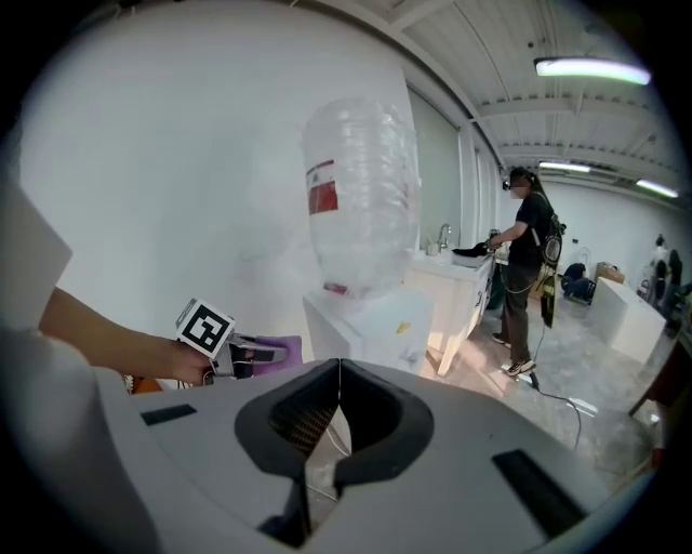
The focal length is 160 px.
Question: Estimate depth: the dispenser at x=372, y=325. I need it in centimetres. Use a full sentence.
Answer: Relative to the camera, the dispenser at x=372, y=325 sits at a depth of 32.3 cm.

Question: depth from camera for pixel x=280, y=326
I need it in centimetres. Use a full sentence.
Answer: In camera coordinates, pixel x=280, y=326 has a depth of 74.2 cm.

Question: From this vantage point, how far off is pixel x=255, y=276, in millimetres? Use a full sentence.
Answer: In camera coordinates, pixel x=255, y=276 has a depth of 639 mm.

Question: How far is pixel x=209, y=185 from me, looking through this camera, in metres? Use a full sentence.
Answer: The range from the camera to pixel x=209, y=185 is 0.460 m.

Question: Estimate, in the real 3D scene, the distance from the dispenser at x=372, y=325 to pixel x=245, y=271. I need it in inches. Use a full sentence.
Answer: The vector from the dispenser at x=372, y=325 to pixel x=245, y=271 has a length of 22.1 in.

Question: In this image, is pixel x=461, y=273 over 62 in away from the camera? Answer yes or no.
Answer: No

